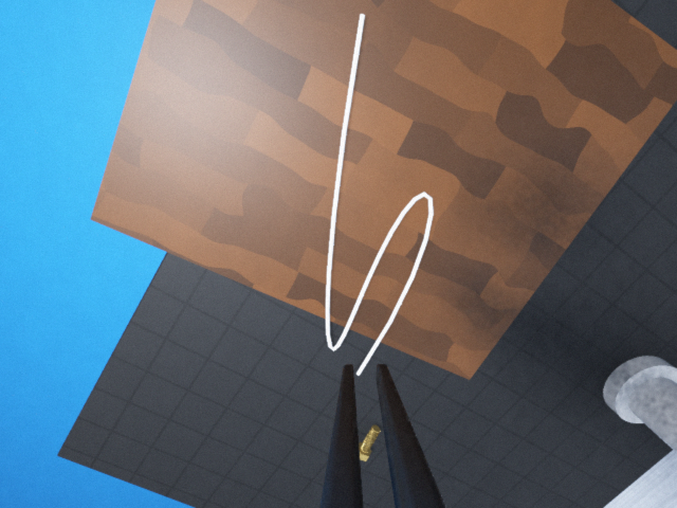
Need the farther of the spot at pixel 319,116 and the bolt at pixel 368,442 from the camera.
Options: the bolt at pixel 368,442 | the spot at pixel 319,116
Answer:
the bolt at pixel 368,442
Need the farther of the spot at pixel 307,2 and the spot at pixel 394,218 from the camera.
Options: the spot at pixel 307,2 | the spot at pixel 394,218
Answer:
the spot at pixel 394,218
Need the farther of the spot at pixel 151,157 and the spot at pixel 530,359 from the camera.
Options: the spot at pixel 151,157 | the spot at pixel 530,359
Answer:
the spot at pixel 530,359
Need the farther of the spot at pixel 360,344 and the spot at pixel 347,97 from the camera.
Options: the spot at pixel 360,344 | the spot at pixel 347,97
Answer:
the spot at pixel 360,344
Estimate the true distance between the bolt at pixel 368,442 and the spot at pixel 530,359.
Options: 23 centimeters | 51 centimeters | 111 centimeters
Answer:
23 centimeters
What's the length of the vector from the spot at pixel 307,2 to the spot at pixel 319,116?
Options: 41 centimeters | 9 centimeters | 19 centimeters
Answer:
9 centimeters
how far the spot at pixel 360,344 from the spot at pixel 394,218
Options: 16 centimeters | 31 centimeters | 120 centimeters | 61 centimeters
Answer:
16 centimeters
